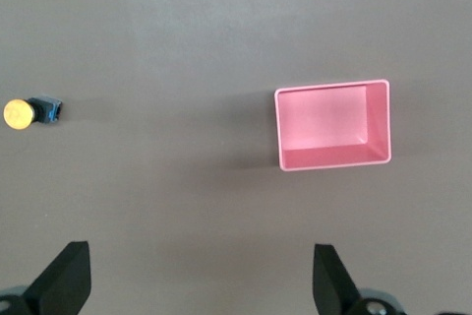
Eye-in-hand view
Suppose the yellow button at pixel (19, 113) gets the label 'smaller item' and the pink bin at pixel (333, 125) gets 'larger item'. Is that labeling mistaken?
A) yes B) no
B) no
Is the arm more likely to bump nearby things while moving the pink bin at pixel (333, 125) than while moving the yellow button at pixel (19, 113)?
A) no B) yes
B) yes
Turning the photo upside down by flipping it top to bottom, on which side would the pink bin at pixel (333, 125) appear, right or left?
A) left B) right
B) right
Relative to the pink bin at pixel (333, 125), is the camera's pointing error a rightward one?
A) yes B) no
B) no
